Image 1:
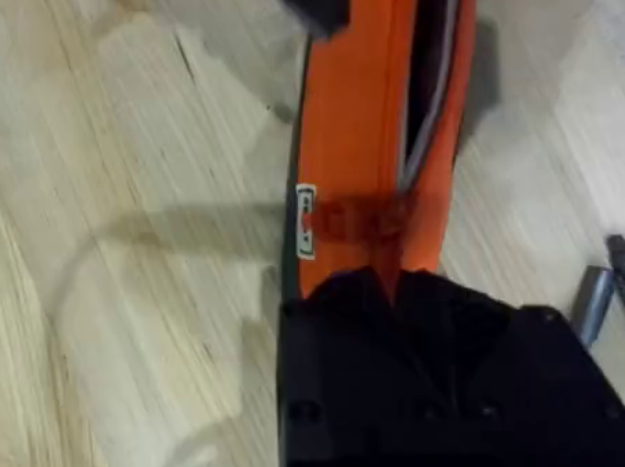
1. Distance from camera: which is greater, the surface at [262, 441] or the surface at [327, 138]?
The surface at [262, 441]
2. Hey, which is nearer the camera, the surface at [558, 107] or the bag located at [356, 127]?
The bag located at [356, 127]
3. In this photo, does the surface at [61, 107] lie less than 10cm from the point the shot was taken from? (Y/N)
N
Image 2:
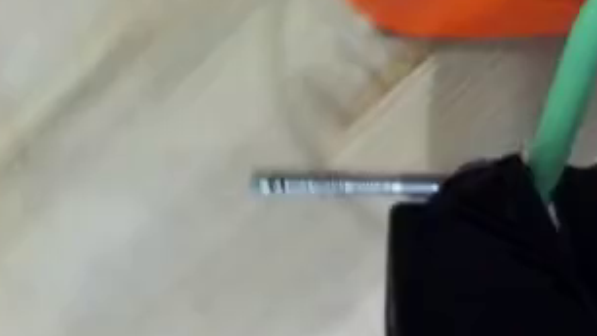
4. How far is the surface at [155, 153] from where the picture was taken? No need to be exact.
48cm
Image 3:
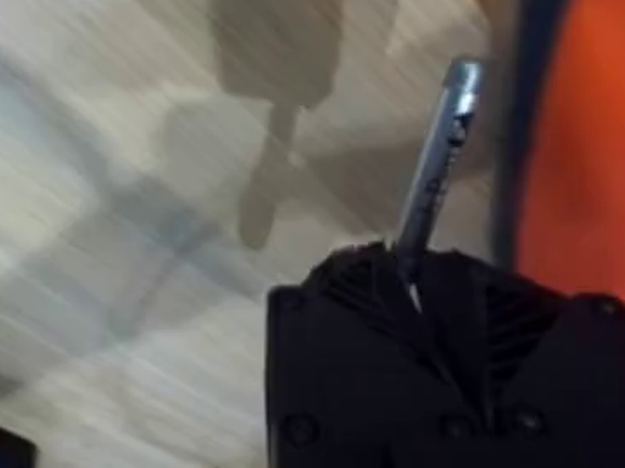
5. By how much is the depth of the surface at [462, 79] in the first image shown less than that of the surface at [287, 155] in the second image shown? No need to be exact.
25cm
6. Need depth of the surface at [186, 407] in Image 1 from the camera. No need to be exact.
29cm
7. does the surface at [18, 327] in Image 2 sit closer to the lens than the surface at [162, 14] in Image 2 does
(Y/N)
N
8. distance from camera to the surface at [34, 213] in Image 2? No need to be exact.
51cm
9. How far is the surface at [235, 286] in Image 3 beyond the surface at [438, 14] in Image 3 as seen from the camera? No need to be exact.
4cm
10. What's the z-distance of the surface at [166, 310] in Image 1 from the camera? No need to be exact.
29cm
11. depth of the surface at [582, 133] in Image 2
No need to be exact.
41cm
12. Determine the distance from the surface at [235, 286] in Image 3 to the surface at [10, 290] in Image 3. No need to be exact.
10cm
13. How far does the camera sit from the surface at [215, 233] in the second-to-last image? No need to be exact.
48cm
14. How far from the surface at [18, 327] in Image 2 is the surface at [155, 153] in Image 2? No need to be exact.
17cm
